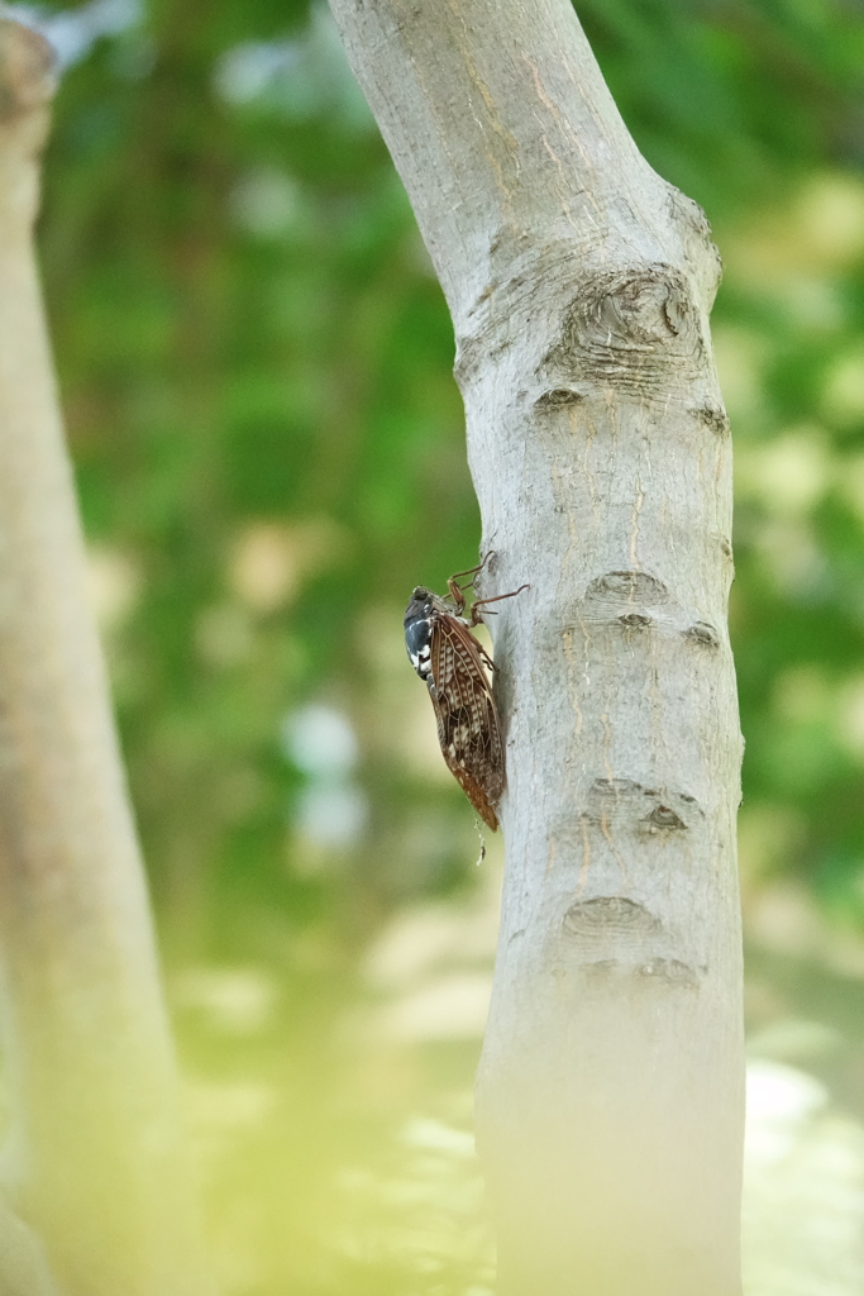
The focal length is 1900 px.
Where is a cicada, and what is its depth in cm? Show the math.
Pixel: (461, 687)
Edges: (449, 579), (493, 829)
Apparent span = sqrt((493 - 449)^2 + (829 - 579)^2) = 254 px
Real span ≈ 5.6 cm
Depth = focal length * real span / apparent span = 1900 * 5.6 / 254 = 41.9 cm
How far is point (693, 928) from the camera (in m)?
0.304
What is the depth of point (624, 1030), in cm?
29.6
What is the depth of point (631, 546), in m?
0.321
